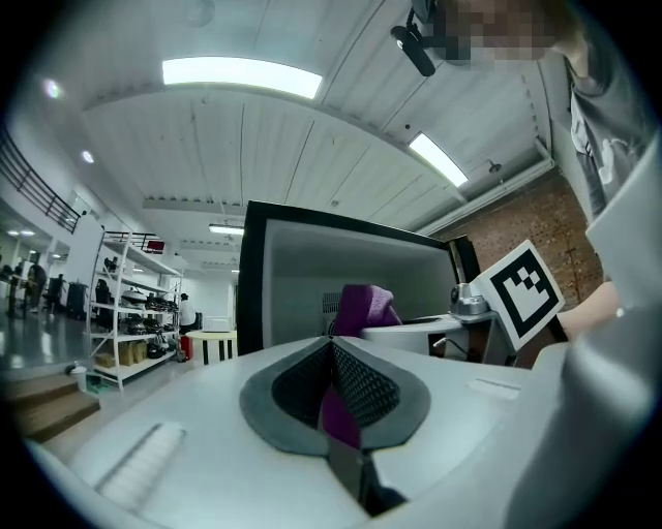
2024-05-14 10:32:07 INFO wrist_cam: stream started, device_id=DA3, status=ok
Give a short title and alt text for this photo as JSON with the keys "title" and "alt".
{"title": "Gripper at work in a bright workshop", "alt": "Fisheye view past dark textured gripper jaws towards a purple item and a black-framed box, with white shelves and a brick wall in the background"}
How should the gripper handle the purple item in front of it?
Grip it gently but securely between the textured jaws, and keep it clear of the nearby equipment while moving it.
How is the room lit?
It is brightly lit by white light panels and smaller lights on the ceiling.
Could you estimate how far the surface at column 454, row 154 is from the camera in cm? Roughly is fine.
152 cm
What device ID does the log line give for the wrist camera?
The device ID is DA3.
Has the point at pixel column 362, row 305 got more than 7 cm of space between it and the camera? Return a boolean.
True
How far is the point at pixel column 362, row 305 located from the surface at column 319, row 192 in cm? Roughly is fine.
251 cm
